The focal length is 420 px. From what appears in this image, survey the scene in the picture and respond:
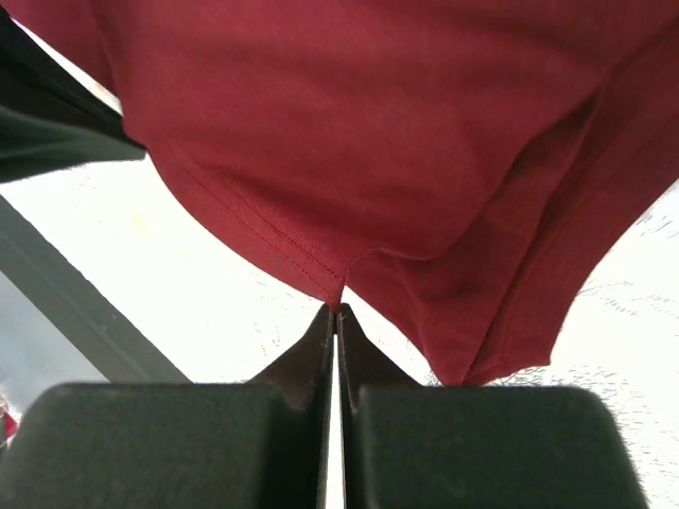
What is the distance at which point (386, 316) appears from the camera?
21.2cm

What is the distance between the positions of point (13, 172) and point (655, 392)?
30.6 centimetres

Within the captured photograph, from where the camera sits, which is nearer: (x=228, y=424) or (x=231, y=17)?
(x=228, y=424)

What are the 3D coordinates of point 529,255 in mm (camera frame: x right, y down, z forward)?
(75, -2, 163)

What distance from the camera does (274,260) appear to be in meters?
0.217

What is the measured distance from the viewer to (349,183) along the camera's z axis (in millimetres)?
192

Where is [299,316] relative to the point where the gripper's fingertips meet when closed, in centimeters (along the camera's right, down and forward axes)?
(-2.2, 1.5, 9.8)

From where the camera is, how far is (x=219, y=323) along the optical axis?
0.291m

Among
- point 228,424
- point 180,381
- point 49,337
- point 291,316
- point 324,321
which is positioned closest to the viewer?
point 228,424

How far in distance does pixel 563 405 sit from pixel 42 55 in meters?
0.231

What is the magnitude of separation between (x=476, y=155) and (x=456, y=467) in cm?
14.7

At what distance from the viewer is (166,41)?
194mm

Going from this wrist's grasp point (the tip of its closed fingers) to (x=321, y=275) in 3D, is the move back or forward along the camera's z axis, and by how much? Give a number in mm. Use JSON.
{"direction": "forward", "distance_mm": 62}

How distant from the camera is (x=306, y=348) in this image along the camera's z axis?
101mm

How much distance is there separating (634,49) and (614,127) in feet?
0.075

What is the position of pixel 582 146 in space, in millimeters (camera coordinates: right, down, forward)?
(83, -38, 141)

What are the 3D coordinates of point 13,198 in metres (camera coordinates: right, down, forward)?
(-0.294, -0.054, 0.371)

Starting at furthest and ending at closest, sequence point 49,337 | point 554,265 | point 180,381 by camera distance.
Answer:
1. point 49,337
2. point 180,381
3. point 554,265

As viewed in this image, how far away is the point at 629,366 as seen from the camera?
0.164m

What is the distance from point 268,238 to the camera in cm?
21.3

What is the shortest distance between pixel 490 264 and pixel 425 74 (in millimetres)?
79

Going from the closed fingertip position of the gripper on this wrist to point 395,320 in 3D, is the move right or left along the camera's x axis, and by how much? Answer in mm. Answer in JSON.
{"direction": "right", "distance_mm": 29}

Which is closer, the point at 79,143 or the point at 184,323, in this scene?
the point at 79,143

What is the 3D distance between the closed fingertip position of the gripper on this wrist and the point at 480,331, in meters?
0.068

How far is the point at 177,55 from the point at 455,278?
0.164 m

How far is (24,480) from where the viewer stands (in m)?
0.030
